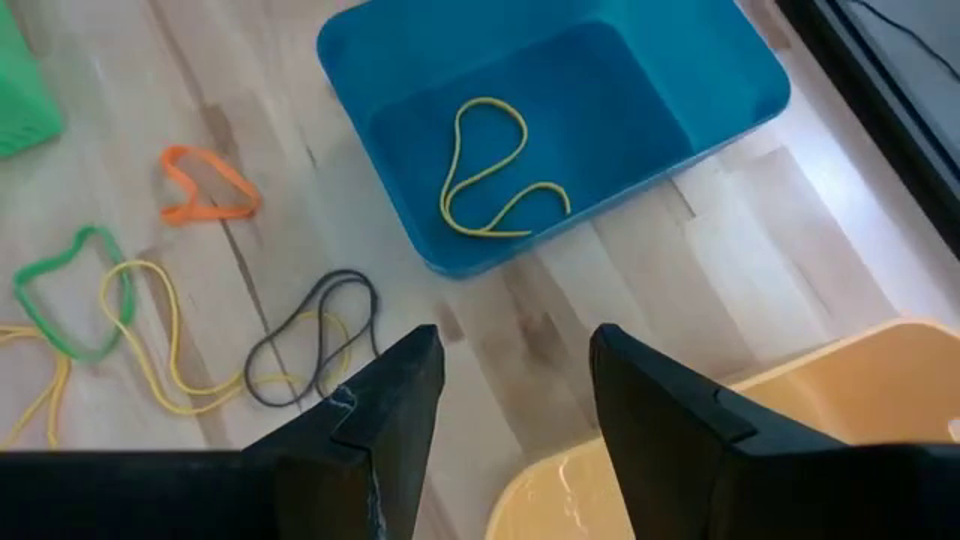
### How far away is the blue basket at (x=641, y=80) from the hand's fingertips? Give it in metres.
0.235 m

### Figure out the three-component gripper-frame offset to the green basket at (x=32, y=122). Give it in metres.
0.229 m to the left / 0.038 m up / 0.151 m forward

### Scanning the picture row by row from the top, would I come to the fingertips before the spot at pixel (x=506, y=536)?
yes

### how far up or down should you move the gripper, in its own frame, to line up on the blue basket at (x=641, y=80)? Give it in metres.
0.057 m up

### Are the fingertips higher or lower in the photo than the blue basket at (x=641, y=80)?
lower

